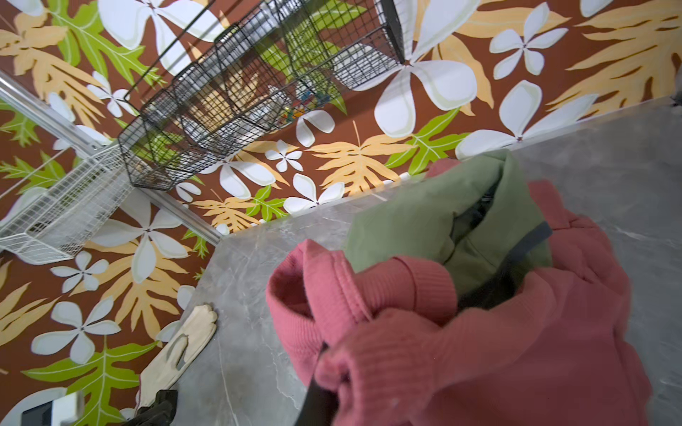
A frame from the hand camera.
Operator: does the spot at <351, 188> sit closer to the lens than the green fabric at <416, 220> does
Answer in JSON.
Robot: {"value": false}
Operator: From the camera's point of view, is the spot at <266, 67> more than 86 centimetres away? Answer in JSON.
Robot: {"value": false}
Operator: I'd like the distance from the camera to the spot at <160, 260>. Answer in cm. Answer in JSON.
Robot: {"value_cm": 76.6}
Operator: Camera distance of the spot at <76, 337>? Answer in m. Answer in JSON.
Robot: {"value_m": 0.577}
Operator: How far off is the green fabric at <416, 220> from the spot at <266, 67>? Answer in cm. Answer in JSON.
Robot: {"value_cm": 39.2}
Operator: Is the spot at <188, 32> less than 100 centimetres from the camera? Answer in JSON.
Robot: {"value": true}
